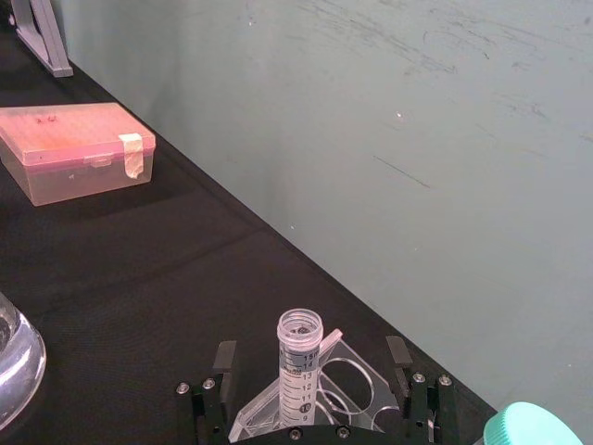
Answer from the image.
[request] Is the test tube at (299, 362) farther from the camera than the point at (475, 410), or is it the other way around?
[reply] the point at (475, 410)
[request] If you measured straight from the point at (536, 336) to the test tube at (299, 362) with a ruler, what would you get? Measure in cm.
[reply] 62 cm
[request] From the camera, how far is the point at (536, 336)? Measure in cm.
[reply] 60 cm
